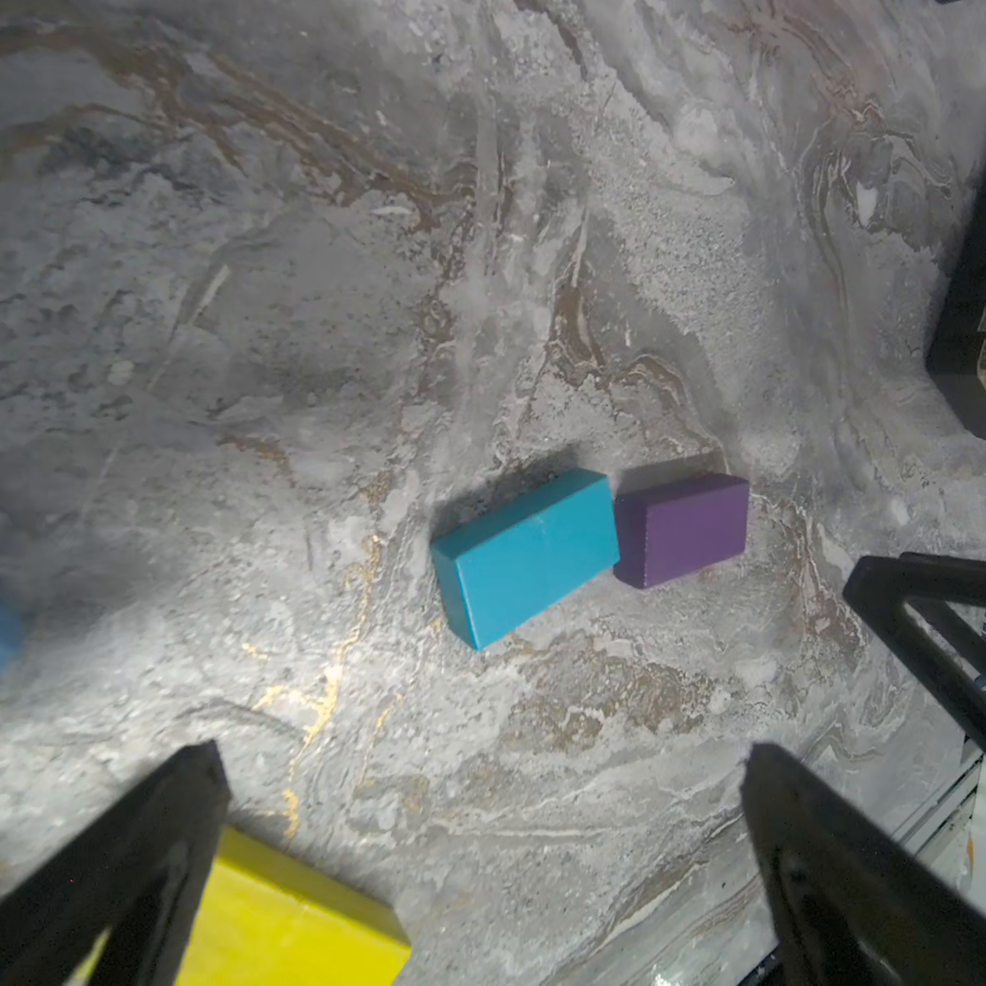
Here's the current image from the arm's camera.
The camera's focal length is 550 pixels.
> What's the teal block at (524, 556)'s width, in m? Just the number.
0.032
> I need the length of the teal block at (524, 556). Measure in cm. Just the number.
6.1
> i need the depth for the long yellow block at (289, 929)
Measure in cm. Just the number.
14.0
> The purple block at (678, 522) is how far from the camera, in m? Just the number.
0.196
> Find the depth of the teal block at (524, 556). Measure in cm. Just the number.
16.0
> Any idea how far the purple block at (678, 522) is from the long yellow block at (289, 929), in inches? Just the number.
6.3
